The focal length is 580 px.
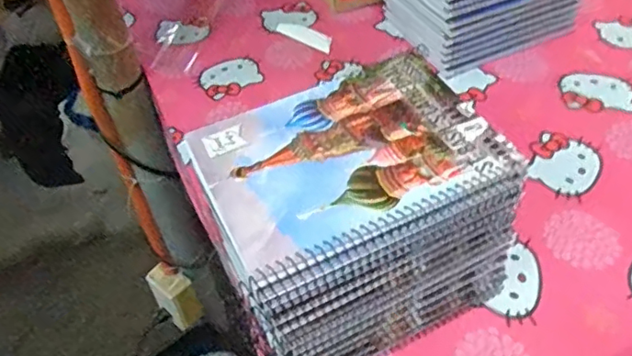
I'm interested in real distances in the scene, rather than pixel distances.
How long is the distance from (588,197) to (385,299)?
27.1 cm

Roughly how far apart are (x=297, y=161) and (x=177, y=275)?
68.4cm

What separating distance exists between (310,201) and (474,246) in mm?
140

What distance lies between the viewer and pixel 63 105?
4.465 ft

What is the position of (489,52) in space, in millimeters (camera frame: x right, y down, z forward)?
(218, -158, 724)

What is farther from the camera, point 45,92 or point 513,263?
point 45,92

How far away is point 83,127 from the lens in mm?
1404

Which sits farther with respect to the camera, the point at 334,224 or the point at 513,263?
the point at 513,263

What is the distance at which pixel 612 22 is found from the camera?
76.0 cm

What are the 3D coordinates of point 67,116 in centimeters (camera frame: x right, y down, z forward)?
(-58.1, -14.3, 134.4)

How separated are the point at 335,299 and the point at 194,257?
2.150 ft

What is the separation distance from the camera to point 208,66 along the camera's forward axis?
766mm

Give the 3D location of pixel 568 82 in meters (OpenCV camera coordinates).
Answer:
(0.301, -0.114, 0.686)

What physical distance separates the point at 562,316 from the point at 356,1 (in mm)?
516

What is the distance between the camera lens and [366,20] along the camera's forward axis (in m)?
0.82

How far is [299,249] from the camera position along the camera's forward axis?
349 mm

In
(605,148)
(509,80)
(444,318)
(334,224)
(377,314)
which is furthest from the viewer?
(509,80)

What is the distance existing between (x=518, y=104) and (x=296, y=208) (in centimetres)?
40.3

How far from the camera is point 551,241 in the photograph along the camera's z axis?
0.53 m

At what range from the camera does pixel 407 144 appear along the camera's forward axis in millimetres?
403

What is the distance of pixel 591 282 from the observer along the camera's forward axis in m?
0.50

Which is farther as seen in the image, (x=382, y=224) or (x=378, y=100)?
(x=378, y=100)

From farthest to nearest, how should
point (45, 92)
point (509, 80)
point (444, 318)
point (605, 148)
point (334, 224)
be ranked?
point (45, 92), point (509, 80), point (605, 148), point (444, 318), point (334, 224)
